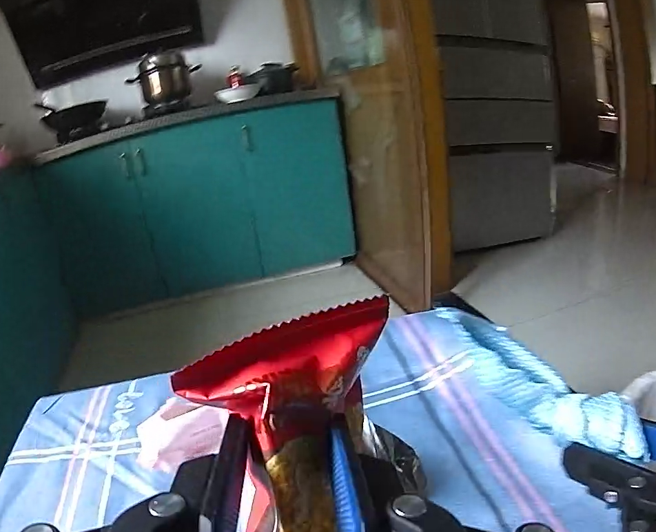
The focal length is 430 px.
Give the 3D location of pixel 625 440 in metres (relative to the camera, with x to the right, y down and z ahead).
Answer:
(0.136, 0.071, 0.143)

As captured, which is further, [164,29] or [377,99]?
[164,29]

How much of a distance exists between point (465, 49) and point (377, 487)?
1865 millimetres

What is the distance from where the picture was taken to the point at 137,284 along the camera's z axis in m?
1.647

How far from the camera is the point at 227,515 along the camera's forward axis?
7.4cm

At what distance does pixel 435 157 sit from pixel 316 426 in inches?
53.35

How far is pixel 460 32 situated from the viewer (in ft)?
5.034

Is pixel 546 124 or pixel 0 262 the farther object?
pixel 546 124

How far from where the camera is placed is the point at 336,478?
0.093 m

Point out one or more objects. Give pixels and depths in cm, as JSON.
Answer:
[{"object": "red snack wrapper", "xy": [295, 389], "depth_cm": 10.5}]

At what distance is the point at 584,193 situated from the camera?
9.478 ft

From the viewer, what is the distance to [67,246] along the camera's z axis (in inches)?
58.81

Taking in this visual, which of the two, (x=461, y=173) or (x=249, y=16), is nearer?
(x=461, y=173)

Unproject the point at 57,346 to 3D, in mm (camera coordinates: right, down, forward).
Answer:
(-991, 273, 1311)

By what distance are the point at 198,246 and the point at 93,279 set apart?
470mm

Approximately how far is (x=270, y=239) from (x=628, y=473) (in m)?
1.703

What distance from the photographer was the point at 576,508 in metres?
0.221

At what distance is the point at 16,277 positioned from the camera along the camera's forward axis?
1105 mm
